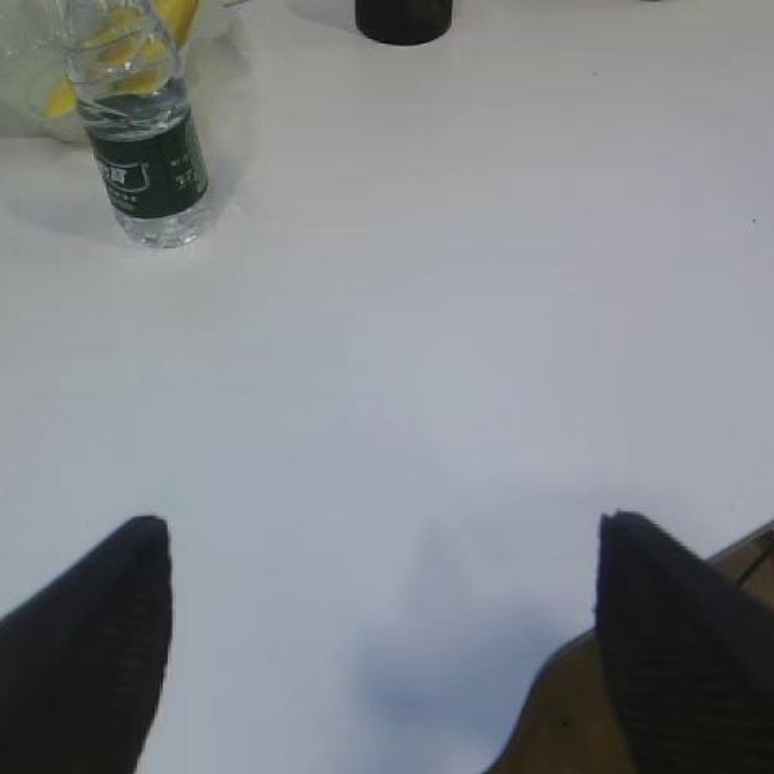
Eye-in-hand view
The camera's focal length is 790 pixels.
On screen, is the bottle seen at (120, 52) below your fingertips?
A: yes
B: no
B

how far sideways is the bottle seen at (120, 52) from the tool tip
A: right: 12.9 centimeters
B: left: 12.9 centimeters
B

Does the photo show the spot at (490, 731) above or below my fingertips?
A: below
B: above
A

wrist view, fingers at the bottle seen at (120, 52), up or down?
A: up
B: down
A

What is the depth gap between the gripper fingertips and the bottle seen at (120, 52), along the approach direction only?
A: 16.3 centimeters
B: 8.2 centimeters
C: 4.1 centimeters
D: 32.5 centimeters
D

